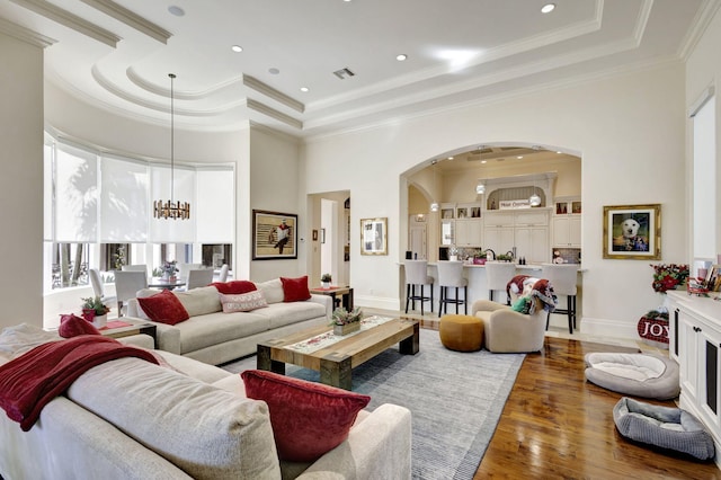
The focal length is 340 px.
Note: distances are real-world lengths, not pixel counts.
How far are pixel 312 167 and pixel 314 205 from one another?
0.96 meters

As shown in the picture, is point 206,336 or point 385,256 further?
point 385,256

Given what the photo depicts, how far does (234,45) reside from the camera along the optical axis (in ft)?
15.3

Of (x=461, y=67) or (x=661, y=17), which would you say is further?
(x=461, y=67)

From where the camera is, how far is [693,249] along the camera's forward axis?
4180mm

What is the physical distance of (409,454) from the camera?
1.65 metres

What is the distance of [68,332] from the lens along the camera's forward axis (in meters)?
2.23

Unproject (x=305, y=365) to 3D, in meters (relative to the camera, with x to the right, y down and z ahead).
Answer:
(-0.47, 1.08, 2.95)

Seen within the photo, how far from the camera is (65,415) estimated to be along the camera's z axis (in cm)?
113

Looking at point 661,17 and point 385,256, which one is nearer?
point 661,17

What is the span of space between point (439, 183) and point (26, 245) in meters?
8.88

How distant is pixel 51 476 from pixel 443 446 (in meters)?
2.06

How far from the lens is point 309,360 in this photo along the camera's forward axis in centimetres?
292

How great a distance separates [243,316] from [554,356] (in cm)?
376

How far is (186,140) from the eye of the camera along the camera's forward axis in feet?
23.5

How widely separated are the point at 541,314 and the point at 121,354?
4.25 meters

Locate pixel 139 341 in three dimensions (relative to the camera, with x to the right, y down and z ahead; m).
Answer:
(-1.91, 0.88, 2.97)

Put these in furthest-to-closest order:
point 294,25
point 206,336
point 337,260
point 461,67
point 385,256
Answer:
1. point 337,260
2. point 385,256
3. point 461,67
4. point 294,25
5. point 206,336

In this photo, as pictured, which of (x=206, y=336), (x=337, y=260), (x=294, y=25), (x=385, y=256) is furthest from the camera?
(x=337, y=260)

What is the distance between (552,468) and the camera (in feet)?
6.97

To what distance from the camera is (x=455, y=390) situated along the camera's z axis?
3.16 m

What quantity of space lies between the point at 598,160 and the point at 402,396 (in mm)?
4488

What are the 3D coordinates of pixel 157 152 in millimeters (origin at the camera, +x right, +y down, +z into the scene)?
(-4035, -1733, 6820)
